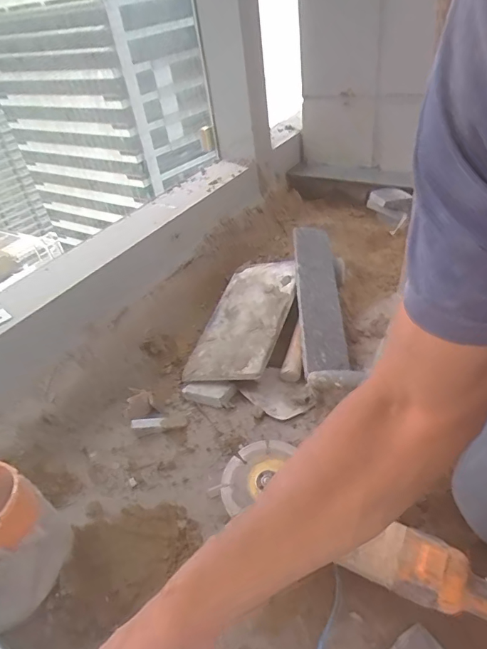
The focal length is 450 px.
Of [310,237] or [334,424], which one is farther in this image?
[310,237]

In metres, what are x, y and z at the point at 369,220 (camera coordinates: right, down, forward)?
(0.323, -0.266, 1.141)

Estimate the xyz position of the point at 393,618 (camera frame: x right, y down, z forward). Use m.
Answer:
(0.165, 0.323, 0.491)

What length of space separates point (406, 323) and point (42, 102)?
42.7cm

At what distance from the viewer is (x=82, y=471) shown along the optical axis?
2.267 ft

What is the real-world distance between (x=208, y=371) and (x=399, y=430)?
457 millimetres

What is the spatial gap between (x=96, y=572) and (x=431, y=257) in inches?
22.28

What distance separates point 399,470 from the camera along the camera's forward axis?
326 millimetres

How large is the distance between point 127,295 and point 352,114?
2.531 feet

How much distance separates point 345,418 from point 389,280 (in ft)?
2.065

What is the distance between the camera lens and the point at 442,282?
243mm

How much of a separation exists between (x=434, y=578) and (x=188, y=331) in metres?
0.604

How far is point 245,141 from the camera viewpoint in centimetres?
130.7

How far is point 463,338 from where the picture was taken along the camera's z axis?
0.256 meters

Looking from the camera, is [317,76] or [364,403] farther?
[317,76]

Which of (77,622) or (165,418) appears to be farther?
(165,418)

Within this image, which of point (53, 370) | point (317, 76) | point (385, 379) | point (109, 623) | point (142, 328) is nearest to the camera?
point (385, 379)

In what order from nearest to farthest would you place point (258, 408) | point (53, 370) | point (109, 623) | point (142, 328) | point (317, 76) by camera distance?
1. point (109, 623)
2. point (258, 408)
3. point (53, 370)
4. point (142, 328)
5. point (317, 76)

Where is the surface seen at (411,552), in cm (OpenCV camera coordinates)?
(17.3, 23.5, 46.0)

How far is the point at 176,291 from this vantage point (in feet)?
3.271

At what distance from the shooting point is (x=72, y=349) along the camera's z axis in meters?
0.819

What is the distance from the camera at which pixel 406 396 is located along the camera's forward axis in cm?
31.5

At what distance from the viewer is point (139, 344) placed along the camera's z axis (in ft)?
2.943
